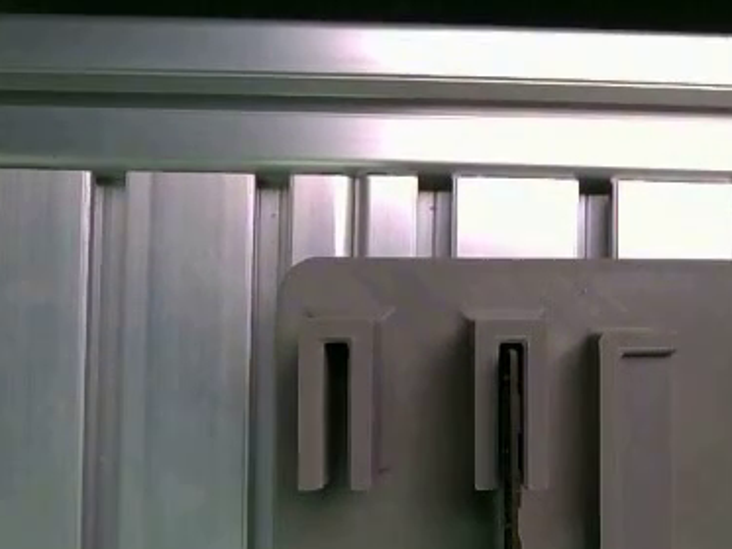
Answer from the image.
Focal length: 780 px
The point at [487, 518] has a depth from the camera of 7.0 in.
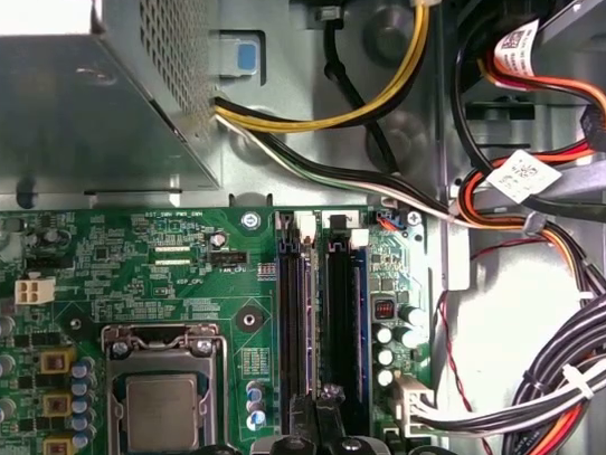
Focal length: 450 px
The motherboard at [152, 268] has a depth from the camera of 7.5 in.
